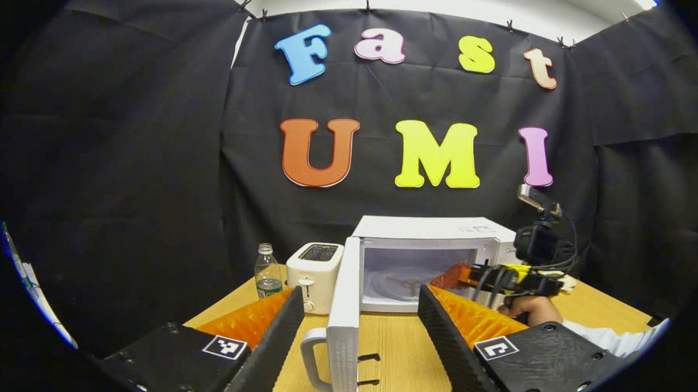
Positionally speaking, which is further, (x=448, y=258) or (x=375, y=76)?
(x=375, y=76)

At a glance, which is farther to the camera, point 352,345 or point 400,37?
point 400,37

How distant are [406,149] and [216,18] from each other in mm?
1042

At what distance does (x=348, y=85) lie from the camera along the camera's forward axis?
0.883 m

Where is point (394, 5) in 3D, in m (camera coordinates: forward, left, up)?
(0.851, -0.204, 1.070)

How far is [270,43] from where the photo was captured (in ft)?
2.853

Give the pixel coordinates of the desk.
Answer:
(402, 370)

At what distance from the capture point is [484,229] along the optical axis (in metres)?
0.535

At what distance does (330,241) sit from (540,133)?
100.7cm

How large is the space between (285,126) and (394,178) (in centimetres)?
47.5

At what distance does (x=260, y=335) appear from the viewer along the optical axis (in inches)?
3.59

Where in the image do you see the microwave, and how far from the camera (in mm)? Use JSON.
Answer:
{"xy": [431, 263], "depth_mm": 551}

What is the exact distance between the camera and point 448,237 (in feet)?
1.590

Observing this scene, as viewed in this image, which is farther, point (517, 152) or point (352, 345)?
point (517, 152)

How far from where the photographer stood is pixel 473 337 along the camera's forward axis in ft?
0.271

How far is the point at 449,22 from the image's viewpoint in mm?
807

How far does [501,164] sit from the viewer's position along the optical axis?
32.39 inches

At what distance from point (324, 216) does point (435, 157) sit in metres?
0.483

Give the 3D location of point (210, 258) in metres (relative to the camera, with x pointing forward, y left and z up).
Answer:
(0.814, 0.535, -0.282)
